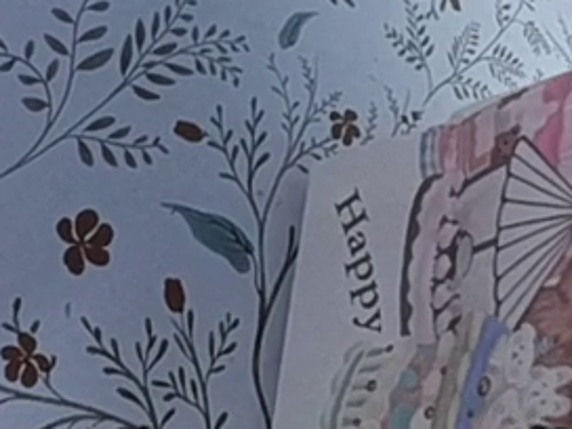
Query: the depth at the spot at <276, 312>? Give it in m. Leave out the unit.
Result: 0.218
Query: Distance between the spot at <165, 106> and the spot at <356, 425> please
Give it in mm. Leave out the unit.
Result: 106
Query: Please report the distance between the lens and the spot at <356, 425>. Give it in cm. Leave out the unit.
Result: 17.6
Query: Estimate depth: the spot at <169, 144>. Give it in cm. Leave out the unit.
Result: 20.8
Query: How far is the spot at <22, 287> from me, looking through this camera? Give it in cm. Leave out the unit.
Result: 17.4
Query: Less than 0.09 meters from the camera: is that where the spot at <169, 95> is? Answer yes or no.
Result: No
